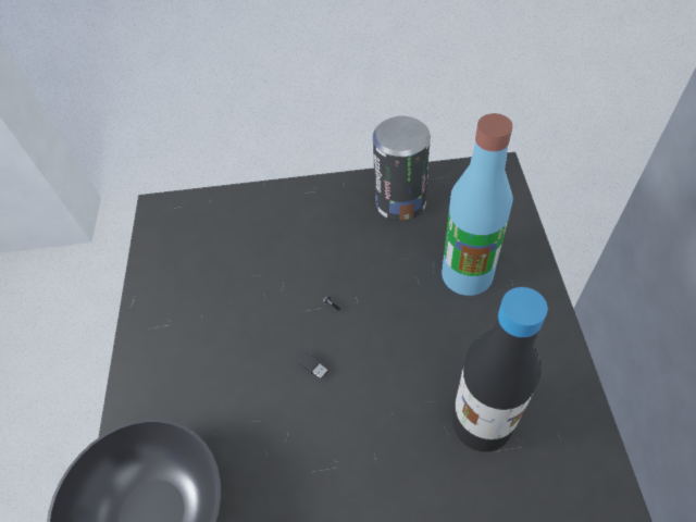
Please report the distance between the lens and the surface at [146, 474]. (Unit: inches)
22.2 inches
I want to know how far the bottle at [500, 373] is from the can at [400, 166]. (Unit: inches)
11.6 inches
how far away is the can at [400, 166] from the camera in this shot
(Unit: inches)
25.4 inches
